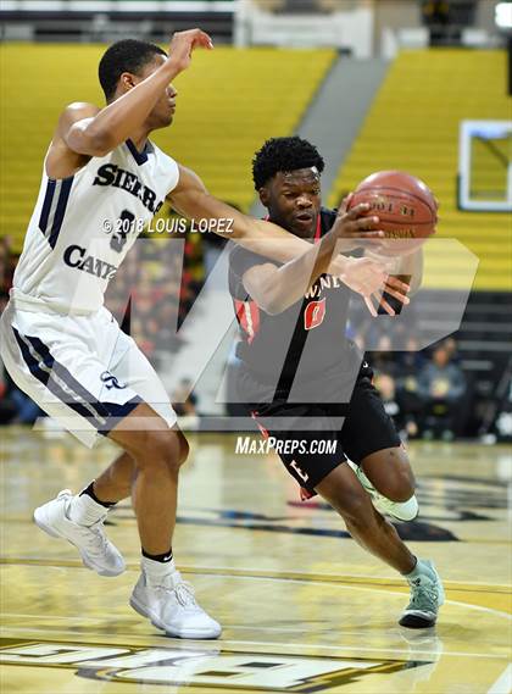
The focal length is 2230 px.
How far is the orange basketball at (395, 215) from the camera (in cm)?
737.6
